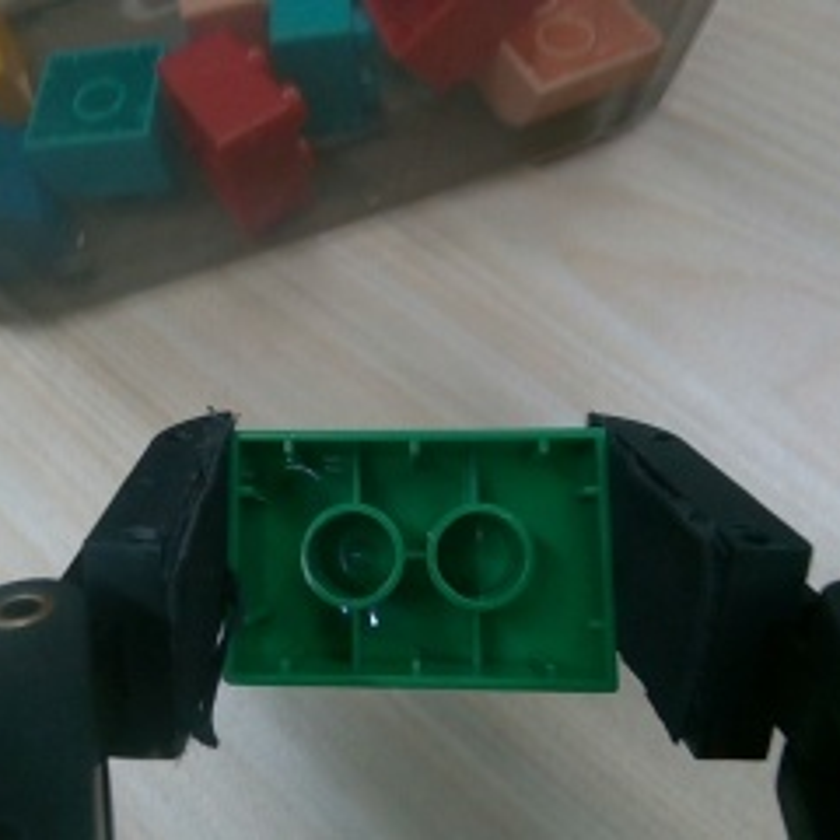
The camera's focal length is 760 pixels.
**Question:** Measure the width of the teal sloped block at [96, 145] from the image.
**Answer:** roughly 0.9 in

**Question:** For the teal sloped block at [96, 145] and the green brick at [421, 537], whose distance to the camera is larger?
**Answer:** the teal sloped block

